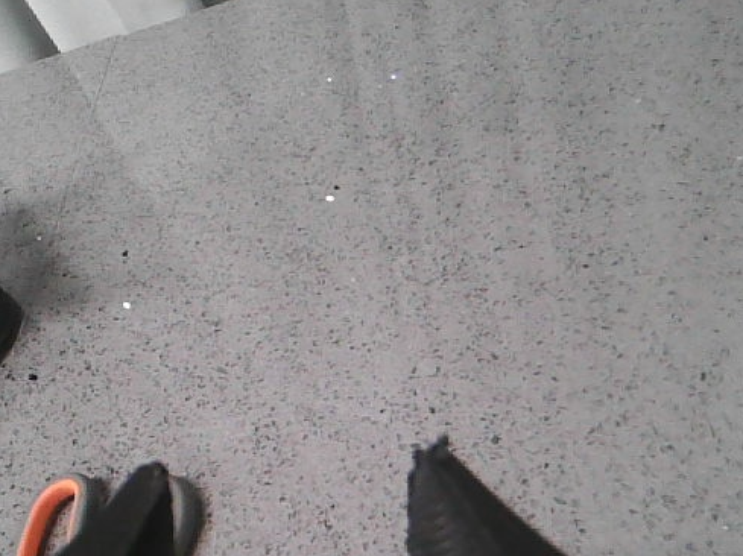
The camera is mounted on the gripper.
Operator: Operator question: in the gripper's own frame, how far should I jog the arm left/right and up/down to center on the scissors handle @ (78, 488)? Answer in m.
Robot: You'd move 0.088 meters to the left and 0.107 meters down.
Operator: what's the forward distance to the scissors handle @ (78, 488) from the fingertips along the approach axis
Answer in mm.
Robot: 167 millimeters from the fingertips.
